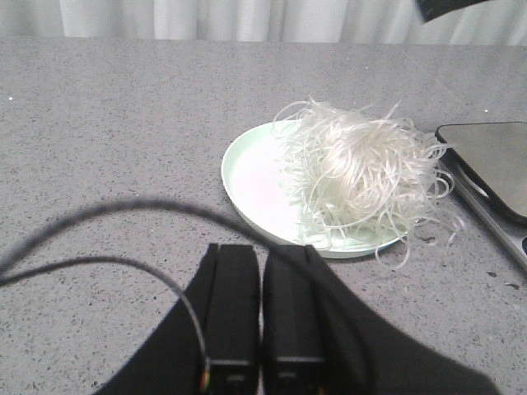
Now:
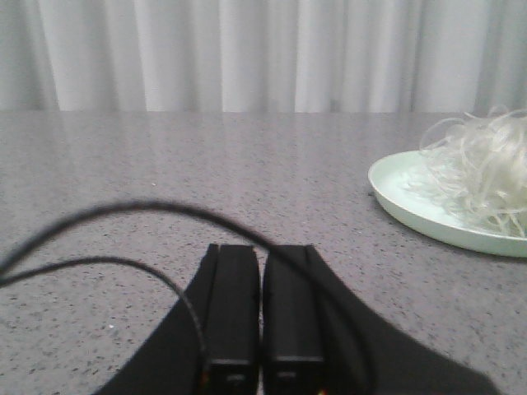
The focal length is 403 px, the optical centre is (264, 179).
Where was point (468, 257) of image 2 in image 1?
hidden
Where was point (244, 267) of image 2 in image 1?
on the gripper
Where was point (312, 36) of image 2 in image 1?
out of view
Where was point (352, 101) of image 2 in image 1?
[219, 24]
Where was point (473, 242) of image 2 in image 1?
hidden
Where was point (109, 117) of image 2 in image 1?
out of view
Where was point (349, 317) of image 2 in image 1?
on the gripper
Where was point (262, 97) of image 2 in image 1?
[114, 13]
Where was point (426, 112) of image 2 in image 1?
[295, 40]
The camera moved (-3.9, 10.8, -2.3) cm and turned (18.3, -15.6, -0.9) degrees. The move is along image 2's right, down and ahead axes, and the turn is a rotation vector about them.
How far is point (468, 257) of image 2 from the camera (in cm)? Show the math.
In image 1: hidden, so can't triangulate
Depth ≈ 28.6 cm
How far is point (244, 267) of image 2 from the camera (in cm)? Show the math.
In image 1: it moves with the camera, so can't triangulate
Depth ≈ 10.3 cm
